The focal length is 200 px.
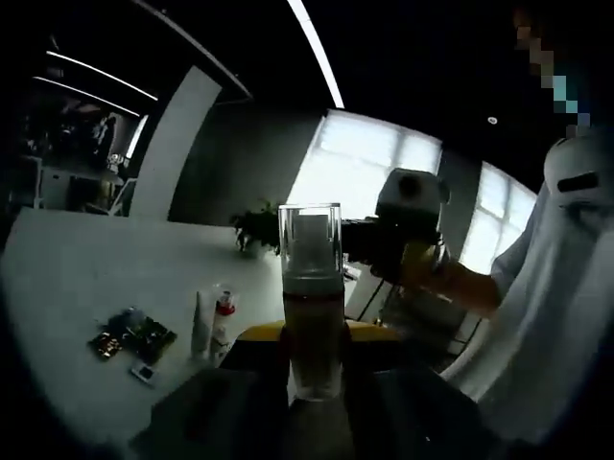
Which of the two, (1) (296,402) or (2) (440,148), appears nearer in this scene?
(1) (296,402)

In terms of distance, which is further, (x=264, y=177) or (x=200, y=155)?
(x=200, y=155)

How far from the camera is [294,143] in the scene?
2.770 m

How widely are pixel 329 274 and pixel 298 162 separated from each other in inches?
110.98

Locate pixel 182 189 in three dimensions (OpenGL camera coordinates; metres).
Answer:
(-2.352, 0.745, -3.140)

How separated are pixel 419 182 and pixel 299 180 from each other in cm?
267.5

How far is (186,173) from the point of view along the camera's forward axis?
124.29 inches

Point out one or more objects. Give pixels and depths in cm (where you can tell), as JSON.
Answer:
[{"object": "white table", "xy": [86, 258]}, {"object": "skincare bottle", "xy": [310, 316], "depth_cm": 9.3}, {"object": "white shirt", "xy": [547, 288]}]

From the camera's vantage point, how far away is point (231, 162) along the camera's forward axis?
298.5 cm

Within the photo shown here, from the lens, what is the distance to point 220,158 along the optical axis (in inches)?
119.59

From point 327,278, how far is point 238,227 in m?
1.177

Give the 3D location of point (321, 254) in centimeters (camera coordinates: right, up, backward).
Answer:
(0.5, -1.1, -9.1)

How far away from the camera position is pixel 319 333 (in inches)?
3.70

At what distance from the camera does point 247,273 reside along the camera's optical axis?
900 millimetres

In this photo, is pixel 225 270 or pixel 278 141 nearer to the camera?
pixel 225 270

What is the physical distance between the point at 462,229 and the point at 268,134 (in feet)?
10.161

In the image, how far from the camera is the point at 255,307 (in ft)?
2.105

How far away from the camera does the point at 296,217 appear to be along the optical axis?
93 millimetres
